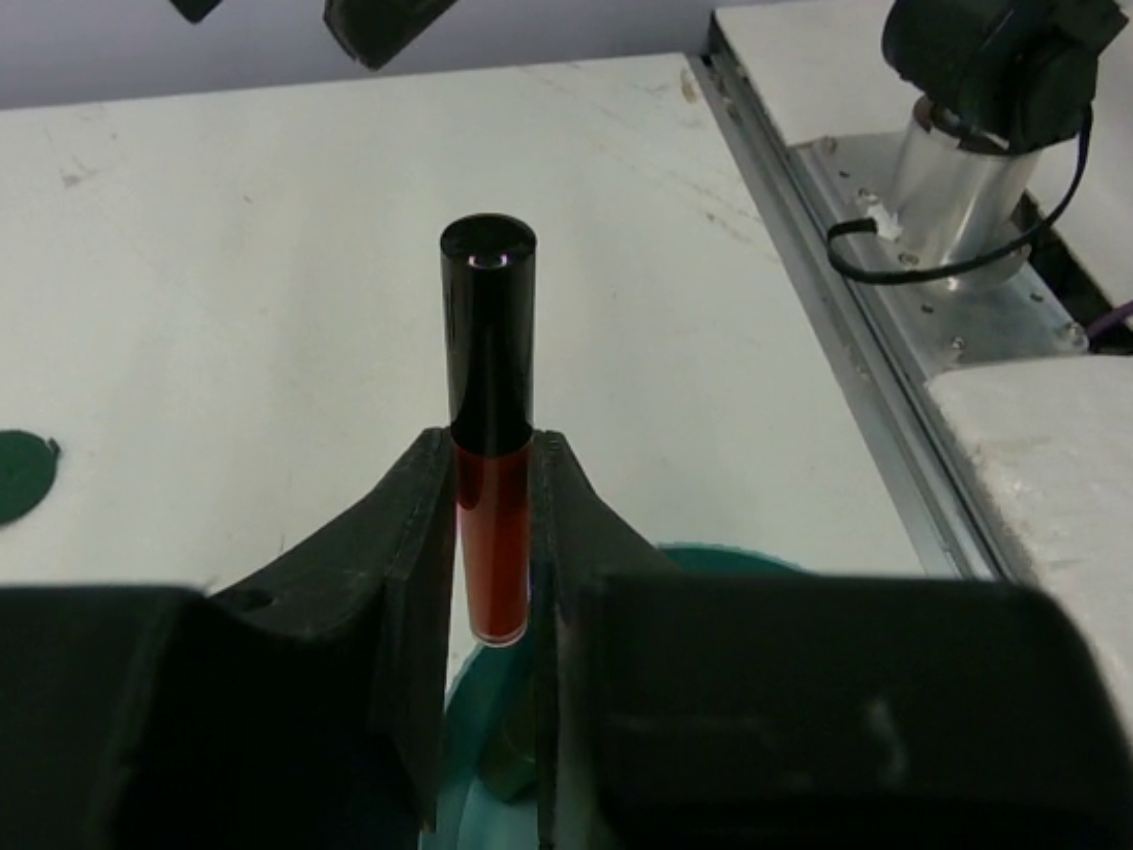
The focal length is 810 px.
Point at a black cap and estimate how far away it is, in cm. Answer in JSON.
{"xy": [486, 249], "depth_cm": 11.0}
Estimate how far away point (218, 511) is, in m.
0.36
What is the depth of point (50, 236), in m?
0.50
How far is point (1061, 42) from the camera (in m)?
0.34
